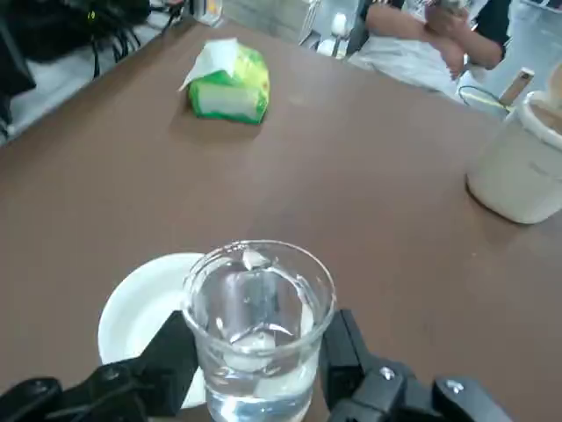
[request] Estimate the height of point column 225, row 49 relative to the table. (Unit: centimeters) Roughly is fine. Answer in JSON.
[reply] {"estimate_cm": 7}
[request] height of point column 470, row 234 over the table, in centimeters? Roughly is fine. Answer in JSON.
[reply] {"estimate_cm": 0}
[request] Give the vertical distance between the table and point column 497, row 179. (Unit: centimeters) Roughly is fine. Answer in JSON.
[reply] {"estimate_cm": 5}
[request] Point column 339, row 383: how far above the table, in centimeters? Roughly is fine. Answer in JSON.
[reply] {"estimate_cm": 19}
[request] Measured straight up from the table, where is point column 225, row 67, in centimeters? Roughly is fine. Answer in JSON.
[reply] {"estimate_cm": 7}
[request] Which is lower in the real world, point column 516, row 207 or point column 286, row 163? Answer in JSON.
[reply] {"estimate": "point column 286, row 163"}
